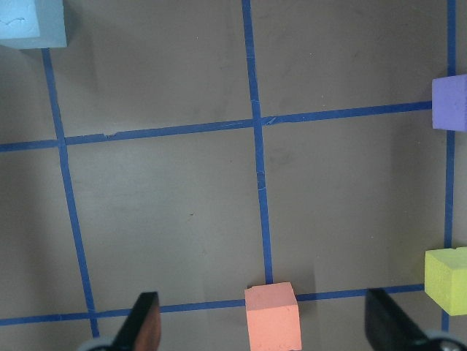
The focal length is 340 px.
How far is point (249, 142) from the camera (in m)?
0.42
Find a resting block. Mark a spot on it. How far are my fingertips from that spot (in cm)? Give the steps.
Where the fingertips would meet: at (259, 298), depth ≈ 16.0 cm
Resting block: at (273, 318), depth ≈ 39.9 cm
Forward = object depth − fingertip depth = 39.9 − 16.0 = 23.9 cm
Right of the fingertips ≈ 3.3 cm
Down from the fingertips ≈ 11.0 cm
Straight-line distance = √(forward² + right² + down²) = √(23.9² + 3.3² + 11.0²) = 26.5 cm
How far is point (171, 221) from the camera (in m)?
0.44
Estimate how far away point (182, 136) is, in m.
0.42
